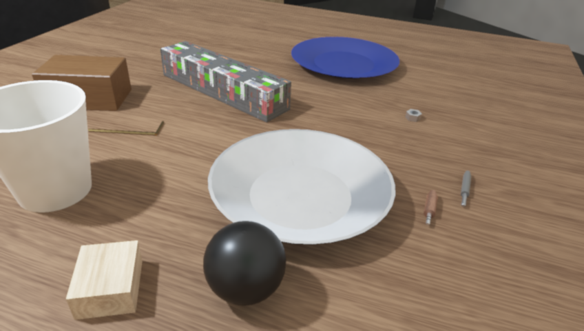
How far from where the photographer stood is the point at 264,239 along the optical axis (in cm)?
28.3

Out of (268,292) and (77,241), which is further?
(77,241)

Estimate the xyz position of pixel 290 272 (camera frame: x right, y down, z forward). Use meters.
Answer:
(-0.001, 0.081, 0.330)

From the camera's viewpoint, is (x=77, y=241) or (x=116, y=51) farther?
(x=116, y=51)

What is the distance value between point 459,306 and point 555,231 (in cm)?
13.8

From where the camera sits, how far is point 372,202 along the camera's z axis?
379 millimetres

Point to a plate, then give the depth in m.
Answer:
(345,56), 0.685 m

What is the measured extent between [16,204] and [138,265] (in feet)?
0.483

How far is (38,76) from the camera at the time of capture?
1.620 feet

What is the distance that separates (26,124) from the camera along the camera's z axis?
15.27 inches

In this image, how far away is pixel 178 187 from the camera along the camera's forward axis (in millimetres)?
408

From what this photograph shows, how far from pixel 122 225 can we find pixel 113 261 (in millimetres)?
64

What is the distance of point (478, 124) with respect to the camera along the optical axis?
532 mm

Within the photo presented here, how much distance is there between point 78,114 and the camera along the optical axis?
345mm

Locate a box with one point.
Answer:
(227, 80)

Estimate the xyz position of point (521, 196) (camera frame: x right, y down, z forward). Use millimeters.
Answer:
(222, 30, 419)

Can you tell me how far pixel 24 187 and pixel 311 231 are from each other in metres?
0.235

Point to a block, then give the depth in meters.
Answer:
(91, 77), 0.495 meters

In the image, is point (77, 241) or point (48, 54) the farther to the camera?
point (48, 54)

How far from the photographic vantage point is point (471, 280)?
0.331m

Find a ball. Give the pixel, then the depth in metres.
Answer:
(244, 263), 0.271 metres
